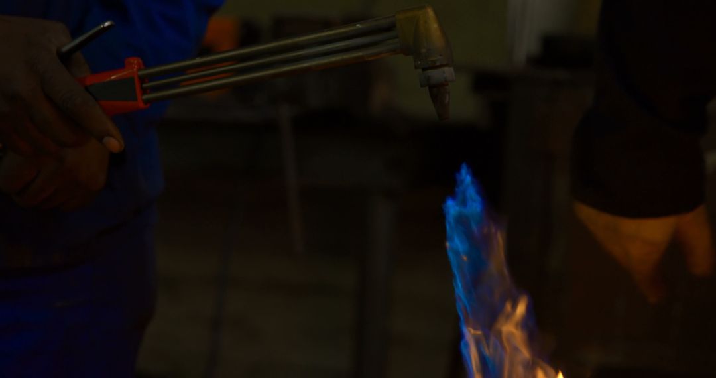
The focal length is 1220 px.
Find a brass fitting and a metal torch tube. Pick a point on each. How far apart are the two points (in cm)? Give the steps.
Brass fitting: pixel (428, 52), depth ≈ 108.5 cm
Metal torch tube: pixel (275, 46), depth ≈ 110.9 cm
Gap in the image plane ≈ 13.8 cm
Depth gap = 110.9 - 108.5 = 2.4 cm
Total distance = √(gap in the image plane² + depth gap²) = √(13.8² + 2.4²) = 14.0 cm
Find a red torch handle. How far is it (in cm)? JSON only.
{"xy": [117, 88], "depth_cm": 120.2}
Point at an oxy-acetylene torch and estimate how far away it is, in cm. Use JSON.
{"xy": [281, 63], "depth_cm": 112.8}
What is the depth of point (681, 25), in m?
1.390
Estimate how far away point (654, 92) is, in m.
1.421
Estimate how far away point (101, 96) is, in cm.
121.4
